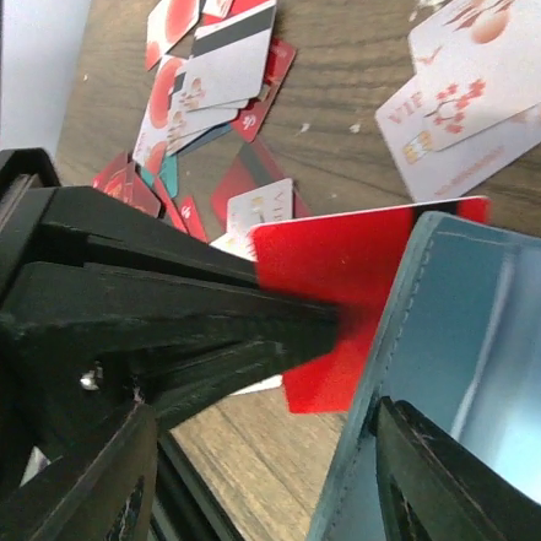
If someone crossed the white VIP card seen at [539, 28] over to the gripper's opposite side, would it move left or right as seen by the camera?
Left

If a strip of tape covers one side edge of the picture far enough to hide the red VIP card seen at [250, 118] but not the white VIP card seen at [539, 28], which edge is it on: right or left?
Left

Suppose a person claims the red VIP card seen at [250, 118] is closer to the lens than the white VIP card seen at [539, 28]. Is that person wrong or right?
Wrong

